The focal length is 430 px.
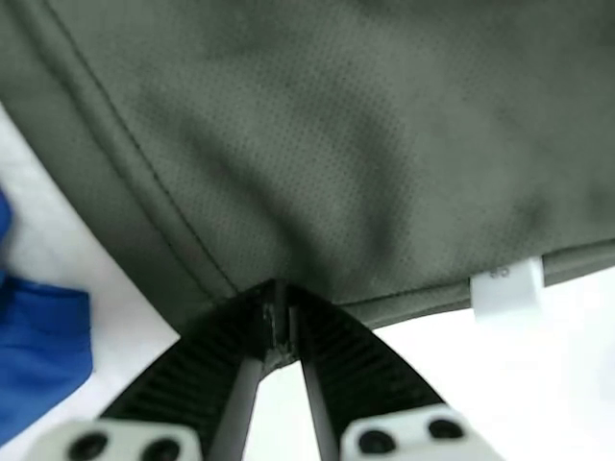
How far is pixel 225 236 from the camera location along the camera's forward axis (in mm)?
133

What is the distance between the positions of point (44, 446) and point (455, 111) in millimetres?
124

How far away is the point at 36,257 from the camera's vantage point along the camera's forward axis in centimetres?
14.9

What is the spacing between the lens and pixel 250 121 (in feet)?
0.40

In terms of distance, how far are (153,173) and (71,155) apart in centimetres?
2.4

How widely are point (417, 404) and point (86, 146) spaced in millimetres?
110

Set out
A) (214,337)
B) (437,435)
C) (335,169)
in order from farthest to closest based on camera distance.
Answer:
(335,169)
(214,337)
(437,435)

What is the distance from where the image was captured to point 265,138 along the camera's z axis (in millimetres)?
124

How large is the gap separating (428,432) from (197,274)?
0.09 m

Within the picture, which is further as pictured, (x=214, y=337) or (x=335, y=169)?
(x=335, y=169)

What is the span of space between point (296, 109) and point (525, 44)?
6.7 cm

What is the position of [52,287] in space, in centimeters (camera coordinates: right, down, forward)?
(-8.9, 2.0, 15.3)

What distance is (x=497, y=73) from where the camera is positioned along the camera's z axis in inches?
4.93

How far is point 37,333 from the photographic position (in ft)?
0.50

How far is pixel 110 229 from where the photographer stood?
13.4 centimetres

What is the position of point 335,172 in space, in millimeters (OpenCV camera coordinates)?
(9, -17, 129)

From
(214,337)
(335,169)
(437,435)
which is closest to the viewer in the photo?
(437,435)

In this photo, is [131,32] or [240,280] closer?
[131,32]

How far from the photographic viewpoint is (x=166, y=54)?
0.11m

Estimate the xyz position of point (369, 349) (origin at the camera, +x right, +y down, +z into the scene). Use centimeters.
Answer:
(1.4, 2.7, 9.8)

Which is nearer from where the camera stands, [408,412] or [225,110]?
[408,412]

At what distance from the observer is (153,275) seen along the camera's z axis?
0.461ft

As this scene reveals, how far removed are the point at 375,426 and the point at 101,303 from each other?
121mm
